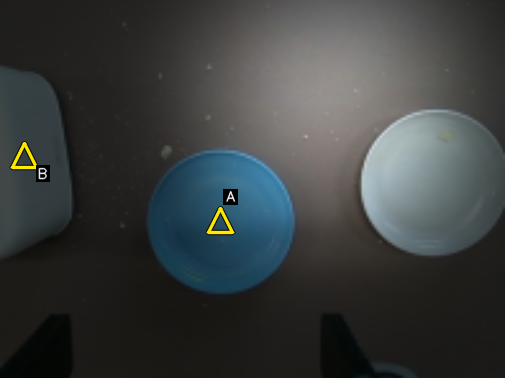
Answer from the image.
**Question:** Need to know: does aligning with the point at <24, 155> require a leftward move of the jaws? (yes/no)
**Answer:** yes

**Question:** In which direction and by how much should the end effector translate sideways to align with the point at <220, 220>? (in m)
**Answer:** right 0.006 m

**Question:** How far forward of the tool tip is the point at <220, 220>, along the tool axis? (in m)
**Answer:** approximately 0.421 m

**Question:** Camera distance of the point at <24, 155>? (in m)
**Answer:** approximately 0.465 m

